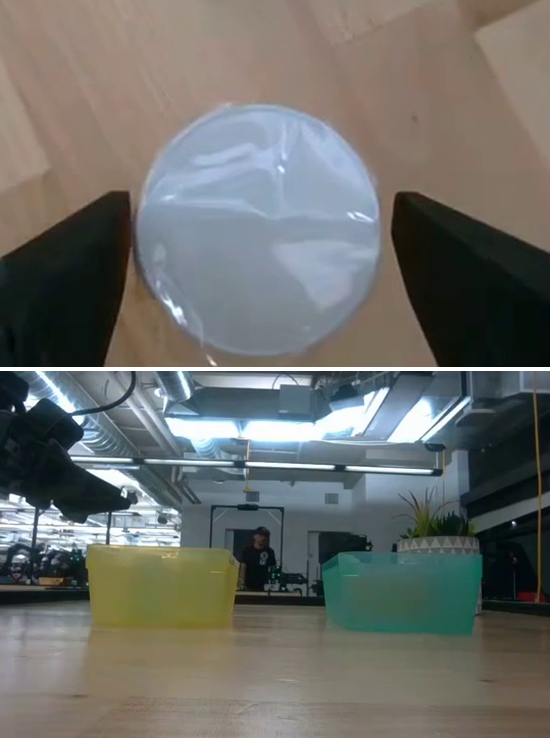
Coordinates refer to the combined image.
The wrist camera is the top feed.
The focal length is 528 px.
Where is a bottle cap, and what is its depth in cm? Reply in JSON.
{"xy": [258, 229], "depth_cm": 9.5}
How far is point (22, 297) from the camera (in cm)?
6.2
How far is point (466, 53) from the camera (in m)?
0.172
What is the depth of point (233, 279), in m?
0.095
